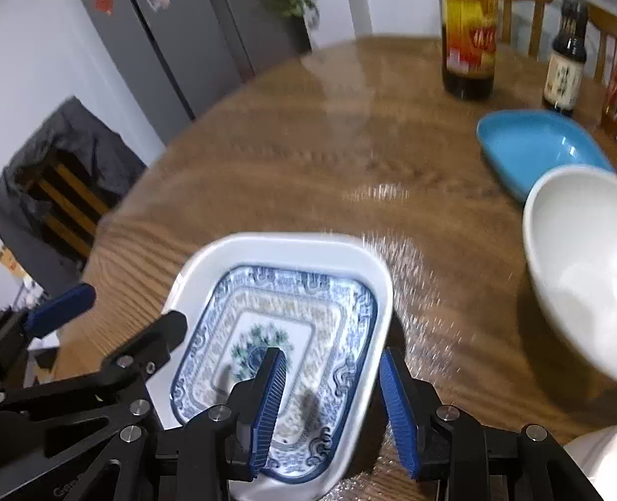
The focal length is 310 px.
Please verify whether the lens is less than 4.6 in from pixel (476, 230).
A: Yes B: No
B
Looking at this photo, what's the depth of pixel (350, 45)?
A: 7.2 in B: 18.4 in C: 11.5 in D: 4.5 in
B
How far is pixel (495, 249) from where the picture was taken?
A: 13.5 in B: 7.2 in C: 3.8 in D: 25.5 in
B
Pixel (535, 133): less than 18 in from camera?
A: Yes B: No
A
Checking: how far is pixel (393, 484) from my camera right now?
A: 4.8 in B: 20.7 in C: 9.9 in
A
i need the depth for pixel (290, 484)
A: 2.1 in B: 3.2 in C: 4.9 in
C
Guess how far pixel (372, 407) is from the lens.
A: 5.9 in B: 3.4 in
A
